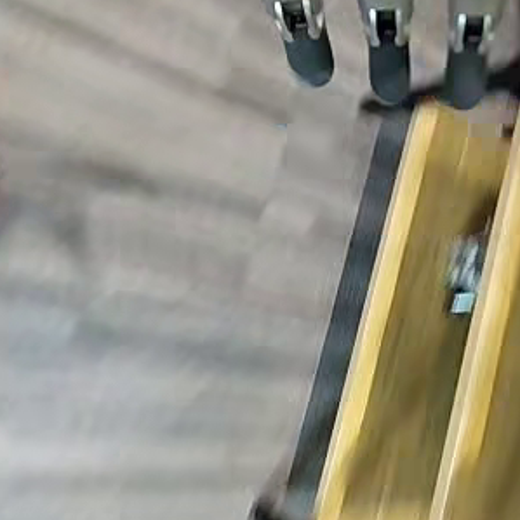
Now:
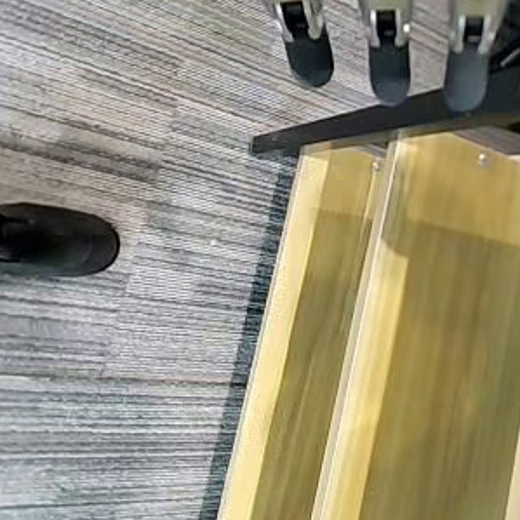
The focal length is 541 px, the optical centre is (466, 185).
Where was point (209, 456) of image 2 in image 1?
[312, 377]
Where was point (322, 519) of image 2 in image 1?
[472, 390]
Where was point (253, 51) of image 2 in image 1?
hidden
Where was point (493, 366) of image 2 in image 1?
out of view
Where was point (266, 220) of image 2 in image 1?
[368, 176]
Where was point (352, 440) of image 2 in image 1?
[493, 332]
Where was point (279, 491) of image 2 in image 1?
[384, 401]
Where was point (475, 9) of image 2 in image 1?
on the gripper
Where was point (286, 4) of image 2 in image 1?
on the gripper
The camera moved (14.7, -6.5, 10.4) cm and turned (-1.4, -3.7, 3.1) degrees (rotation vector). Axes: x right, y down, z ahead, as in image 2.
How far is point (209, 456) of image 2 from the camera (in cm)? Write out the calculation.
Match in image 1: (312, 377)
Lens distortion: small
Without the rotation = (312, 377) rotated by (1.4, 3.7, -3.1) degrees = (360, 366)
Parallax in x = 360 - 209 = 151 px
Pixels from centre = 360 - 466 = -106 px
Depth = (focal length * move right - pixels from centre * move ahead) / parallax = (541 * 14.7 - (-106) * 10.4) / 151 = (7952.7 - (-1102.4)) / 151 = 9055.1 / 151 = 60.0 cm
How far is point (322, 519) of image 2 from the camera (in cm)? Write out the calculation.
Match in image 1: (472, 390)
Lens distortion: small
Without the rotation = (472, 390) rotated by (1.4, 3.7, -3.1) degrees = (517, 374)
Parallax in x = 517 - 322 = 195 px
Pixels from centre = 517 - 466 = 51 px
Depth = (focal length * move right - pixels from centre * move ahead) / parallax = (541 * 14.7 - 51 * 10.4) / 195 = (7952.7 - 530.4) / 195 = 7422.3 / 195 = 38.1 cm
